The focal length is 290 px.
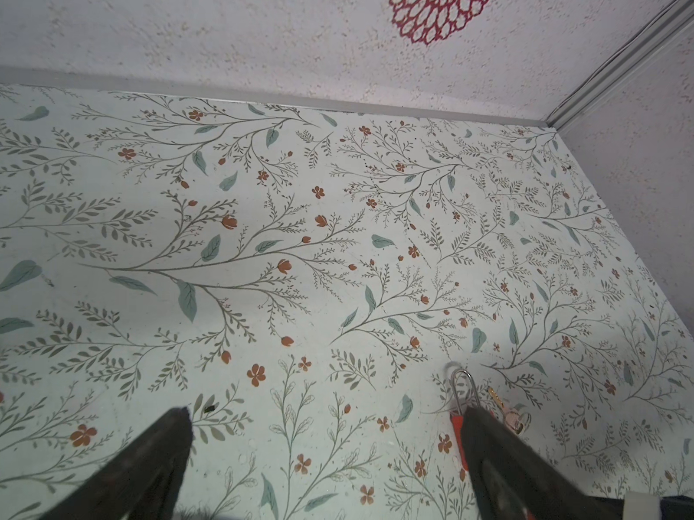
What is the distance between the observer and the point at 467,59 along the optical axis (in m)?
0.51

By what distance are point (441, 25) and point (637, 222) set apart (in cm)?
54.8

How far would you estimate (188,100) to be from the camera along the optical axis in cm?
35.0

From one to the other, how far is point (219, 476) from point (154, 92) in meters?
0.40

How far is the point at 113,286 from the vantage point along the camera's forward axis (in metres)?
0.24

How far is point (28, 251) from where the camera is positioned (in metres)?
0.23

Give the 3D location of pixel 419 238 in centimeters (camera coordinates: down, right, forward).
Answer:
(-2.8, 9.5, 40.0)

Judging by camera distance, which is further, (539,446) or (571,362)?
(571,362)

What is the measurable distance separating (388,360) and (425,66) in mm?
453

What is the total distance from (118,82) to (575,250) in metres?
0.71

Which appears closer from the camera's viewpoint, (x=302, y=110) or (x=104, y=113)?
(x=104, y=113)

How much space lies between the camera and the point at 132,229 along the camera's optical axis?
0.879ft

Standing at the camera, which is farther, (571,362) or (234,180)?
(571,362)

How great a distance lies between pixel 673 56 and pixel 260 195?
0.78 metres

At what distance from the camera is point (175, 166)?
311 mm

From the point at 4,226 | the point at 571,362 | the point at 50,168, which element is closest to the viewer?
the point at 4,226

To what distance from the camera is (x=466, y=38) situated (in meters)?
0.48

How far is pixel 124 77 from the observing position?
345 millimetres

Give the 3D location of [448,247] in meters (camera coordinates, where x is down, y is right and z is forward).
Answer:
(-0.017, 0.138, 0.413)

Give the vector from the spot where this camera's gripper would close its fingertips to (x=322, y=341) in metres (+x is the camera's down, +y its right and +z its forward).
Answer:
(0.027, -0.018, 0.201)

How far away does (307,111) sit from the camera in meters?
0.42

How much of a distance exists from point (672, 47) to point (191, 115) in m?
0.82

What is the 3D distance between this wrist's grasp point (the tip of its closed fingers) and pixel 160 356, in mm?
210

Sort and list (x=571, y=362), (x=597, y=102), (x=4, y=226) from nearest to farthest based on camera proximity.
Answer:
(x=4, y=226) < (x=571, y=362) < (x=597, y=102)

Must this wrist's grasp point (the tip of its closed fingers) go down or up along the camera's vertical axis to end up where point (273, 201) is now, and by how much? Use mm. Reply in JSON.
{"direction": "up", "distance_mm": 115}

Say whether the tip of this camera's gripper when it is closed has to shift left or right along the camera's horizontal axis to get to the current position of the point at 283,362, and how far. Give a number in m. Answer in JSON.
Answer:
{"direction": "left", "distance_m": 0.053}

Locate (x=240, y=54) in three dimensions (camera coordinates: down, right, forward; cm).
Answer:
(-25.9, -14.4, 38.1)
